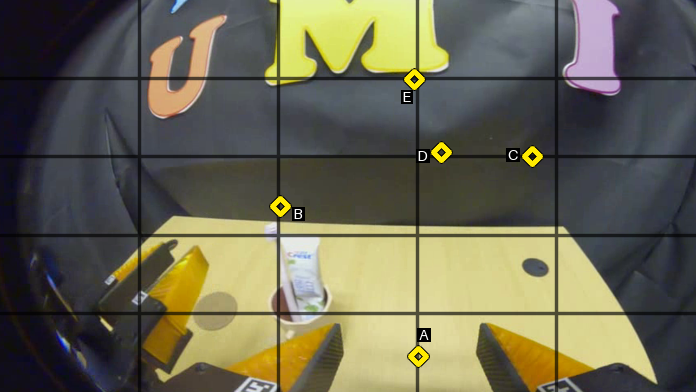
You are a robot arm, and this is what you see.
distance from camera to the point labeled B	61 cm
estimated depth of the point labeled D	46 cm
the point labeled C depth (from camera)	41 cm
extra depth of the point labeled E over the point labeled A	17 cm
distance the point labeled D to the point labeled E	16 cm
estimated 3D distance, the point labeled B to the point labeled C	55 cm
